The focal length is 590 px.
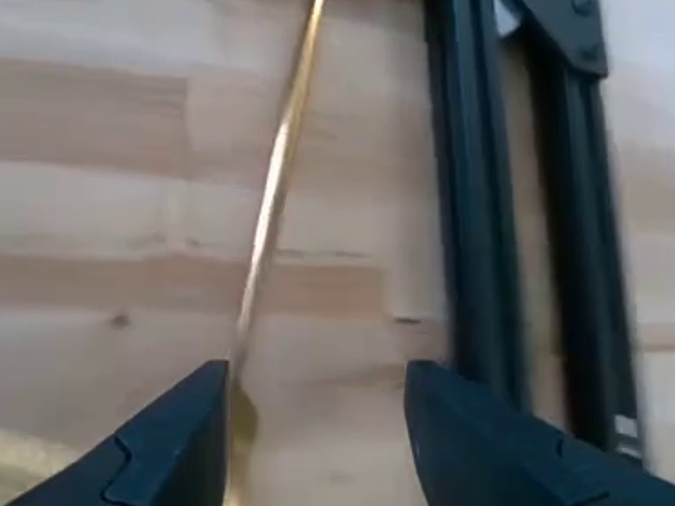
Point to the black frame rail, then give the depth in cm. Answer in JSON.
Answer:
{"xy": [478, 173], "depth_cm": 24.5}

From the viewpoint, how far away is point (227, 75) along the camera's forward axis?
220 mm

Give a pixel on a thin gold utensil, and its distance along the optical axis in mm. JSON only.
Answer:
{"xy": [276, 193], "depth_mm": 217}

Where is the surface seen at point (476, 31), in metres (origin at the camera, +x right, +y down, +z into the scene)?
(0.057, -0.093, 0.260)

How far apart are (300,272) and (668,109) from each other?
273mm

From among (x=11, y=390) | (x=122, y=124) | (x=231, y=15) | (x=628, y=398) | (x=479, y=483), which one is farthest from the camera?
(x=628, y=398)

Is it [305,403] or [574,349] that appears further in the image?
[574,349]

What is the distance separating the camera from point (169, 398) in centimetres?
8.3

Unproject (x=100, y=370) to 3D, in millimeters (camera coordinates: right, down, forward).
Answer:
(-74, 37, 176)

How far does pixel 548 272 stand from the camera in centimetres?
27.7

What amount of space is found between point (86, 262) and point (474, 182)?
15.1 cm

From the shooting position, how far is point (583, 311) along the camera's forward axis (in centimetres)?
26.8

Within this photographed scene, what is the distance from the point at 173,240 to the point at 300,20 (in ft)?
0.35

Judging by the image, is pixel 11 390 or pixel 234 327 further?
pixel 234 327

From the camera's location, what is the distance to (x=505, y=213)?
0.25 m

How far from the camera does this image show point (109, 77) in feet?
0.65

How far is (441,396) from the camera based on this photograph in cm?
9.1

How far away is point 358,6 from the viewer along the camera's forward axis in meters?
0.26

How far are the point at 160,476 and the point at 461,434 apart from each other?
0.04 metres
